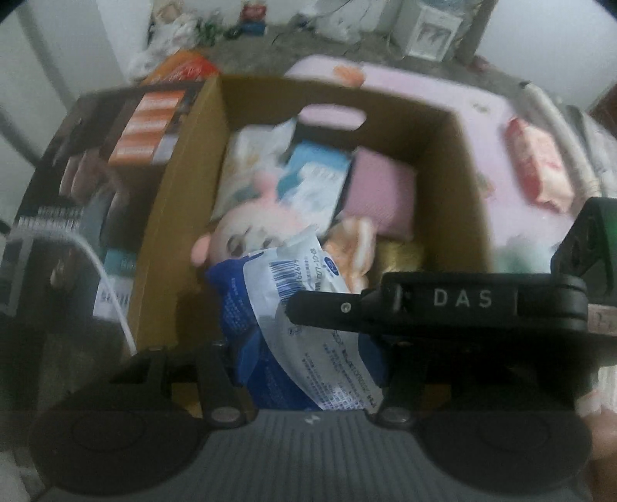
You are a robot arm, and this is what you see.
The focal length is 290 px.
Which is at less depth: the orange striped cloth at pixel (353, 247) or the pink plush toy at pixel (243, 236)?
The pink plush toy is closer to the camera.
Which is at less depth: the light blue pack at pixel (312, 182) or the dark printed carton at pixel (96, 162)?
The light blue pack is closer to the camera.
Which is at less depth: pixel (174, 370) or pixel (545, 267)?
Pixel (174, 370) is closer to the camera.
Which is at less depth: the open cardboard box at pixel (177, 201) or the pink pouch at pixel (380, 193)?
The open cardboard box is closer to the camera.
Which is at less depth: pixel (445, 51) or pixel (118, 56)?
Pixel (118, 56) is closer to the camera.
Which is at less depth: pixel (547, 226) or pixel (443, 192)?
Pixel (443, 192) is closer to the camera.
